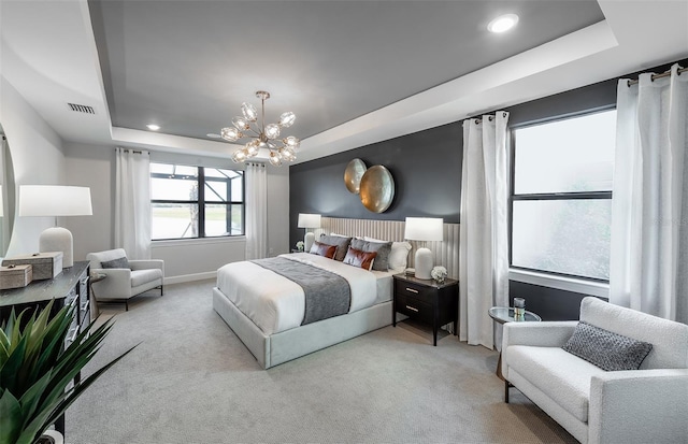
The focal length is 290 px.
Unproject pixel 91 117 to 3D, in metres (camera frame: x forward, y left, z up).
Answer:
(3.43, 2.94, 1.22)

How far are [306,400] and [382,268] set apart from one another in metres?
1.97

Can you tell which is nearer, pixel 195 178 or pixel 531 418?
pixel 531 418

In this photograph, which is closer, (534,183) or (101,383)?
(101,383)

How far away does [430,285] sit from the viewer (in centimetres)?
324

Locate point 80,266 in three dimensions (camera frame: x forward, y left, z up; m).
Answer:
(2.80, 2.52, -0.42)

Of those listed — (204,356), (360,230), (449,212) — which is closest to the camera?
(204,356)

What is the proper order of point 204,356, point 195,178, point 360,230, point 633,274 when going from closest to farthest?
point 633,274, point 204,356, point 360,230, point 195,178

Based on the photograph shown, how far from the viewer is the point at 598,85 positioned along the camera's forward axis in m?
2.47

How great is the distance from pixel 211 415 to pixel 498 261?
2.86m

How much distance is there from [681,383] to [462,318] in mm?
1790

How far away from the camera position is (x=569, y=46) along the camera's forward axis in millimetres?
2152

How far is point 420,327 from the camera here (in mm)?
3660

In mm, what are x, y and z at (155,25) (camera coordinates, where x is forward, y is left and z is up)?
(2068, 1327, 1384)

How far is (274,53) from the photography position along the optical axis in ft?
7.96

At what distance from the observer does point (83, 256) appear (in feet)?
15.7

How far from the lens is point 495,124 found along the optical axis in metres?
3.08

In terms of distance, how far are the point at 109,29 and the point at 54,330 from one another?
2.16 m

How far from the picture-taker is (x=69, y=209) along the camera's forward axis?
268 cm

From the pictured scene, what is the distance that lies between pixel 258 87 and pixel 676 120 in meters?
3.43

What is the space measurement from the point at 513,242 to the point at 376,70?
2.29 metres

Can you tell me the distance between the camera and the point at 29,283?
211cm

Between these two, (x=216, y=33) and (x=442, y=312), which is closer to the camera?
(x=216, y=33)
